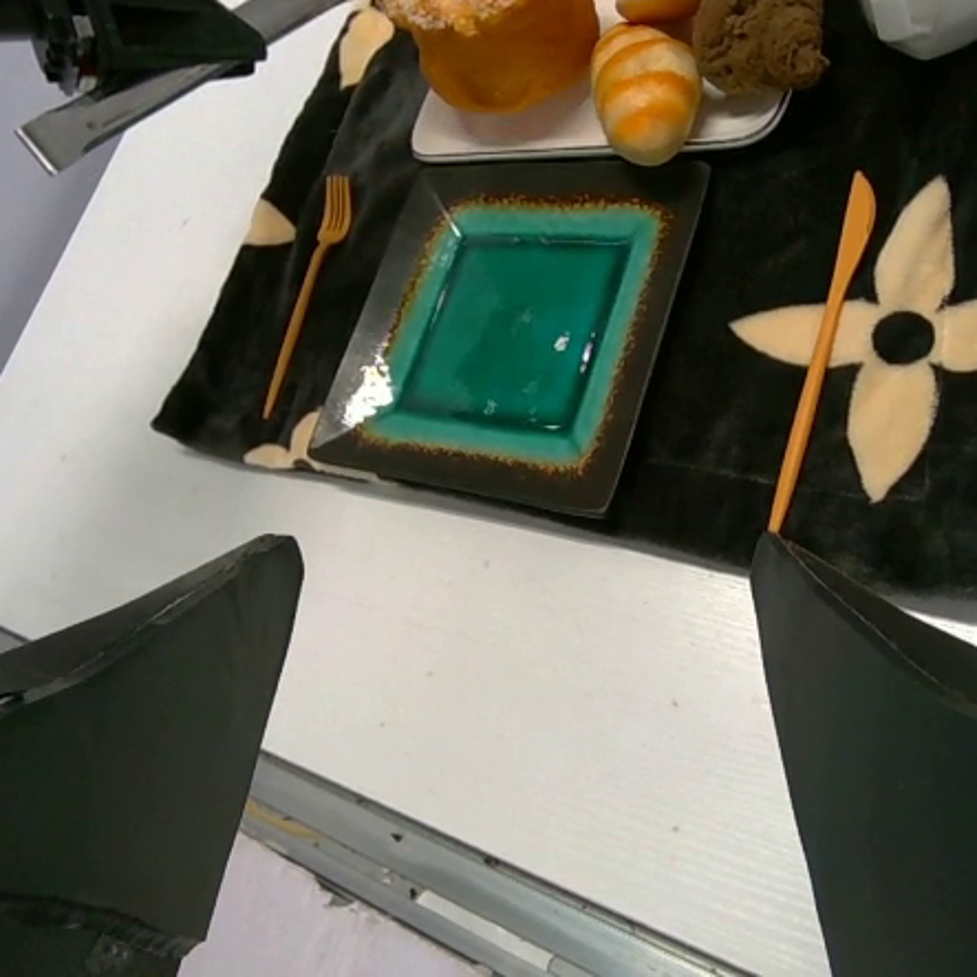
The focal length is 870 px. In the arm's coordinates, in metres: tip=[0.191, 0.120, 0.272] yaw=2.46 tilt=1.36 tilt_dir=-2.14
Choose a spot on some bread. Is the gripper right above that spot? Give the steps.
Bread: pixel (510, 34)
Spot straight below the gripper: (824, 741)
Gap right in the picture ≈ -0.104 m
Gap up in the picture ≈ 0.366 m
Picture right, in the arm's axes = (cos(yaw), sin(yaw)) = (cos(2.46), sin(2.46)) = (-0.777, 0.630)
Picture up, in the arm's axes = (-sin(yaw), cos(yaw)) = (-0.630, -0.777)
Move = gap right × picture right + gap up × picture up = -0.104 × (-0.777, 0.630) + 0.366 × (-0.630, -0.777) = (-0.150, -0.350) m
Target = tip + move = (0.191, 0.120) + (-0.150, -0.350) = (0.041, -0.230) m
Distance to move = √((-0.150)² + (-0.350)²) = 0.381 m
Lined up (within 0.02 m)? 0.381 ≥ 0.02, so no
